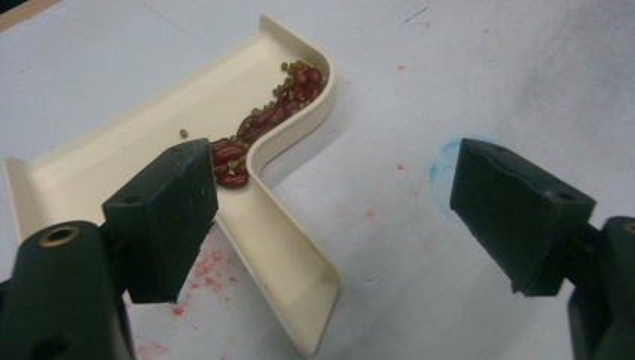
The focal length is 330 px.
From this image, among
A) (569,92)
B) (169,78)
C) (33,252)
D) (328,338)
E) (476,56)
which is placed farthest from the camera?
(169,78)

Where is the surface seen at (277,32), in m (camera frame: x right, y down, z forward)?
(-0.026, -0.098, 0.214)

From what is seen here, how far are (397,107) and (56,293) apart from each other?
16.4 centimetres

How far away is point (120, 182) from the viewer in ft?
0.590

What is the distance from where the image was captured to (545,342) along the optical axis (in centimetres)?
11.3

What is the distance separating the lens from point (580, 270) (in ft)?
0.221

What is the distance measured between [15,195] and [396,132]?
207mm

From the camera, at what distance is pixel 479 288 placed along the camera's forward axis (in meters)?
0.125

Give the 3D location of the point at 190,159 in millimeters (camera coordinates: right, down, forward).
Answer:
(-35, -6, 89)

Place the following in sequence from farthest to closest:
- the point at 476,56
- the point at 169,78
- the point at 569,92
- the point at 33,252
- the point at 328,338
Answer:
the point at 169,78, the point at 476,56, the point at 569,92, the point at 328,338, the point at 33,252

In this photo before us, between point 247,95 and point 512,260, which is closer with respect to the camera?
point 512,260

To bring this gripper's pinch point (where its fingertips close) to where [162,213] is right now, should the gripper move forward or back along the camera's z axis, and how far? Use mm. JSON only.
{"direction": "back", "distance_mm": 34}

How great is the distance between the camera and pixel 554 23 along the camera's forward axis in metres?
0.196

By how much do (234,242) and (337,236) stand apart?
46 millimetres

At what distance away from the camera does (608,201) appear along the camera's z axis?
0.136m

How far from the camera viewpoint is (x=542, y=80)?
175mm

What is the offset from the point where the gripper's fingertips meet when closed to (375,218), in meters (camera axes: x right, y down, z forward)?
(0.021, 0.022, 0.039)

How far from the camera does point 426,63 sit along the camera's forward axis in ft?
0.636

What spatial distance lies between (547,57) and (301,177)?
0.509ft

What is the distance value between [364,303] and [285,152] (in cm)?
8.6

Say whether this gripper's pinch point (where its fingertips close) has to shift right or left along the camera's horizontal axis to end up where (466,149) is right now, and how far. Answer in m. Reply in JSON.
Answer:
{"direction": "right", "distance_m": 0.039}

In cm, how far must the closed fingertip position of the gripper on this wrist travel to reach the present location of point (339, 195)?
5.0

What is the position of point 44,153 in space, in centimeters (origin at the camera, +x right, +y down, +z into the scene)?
(-17.1, -1.7, 20.1)

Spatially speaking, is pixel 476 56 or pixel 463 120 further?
pixel 476 56

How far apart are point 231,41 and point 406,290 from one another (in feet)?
0.671

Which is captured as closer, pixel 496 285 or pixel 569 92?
pixel 496 285

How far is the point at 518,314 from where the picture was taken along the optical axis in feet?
0.390
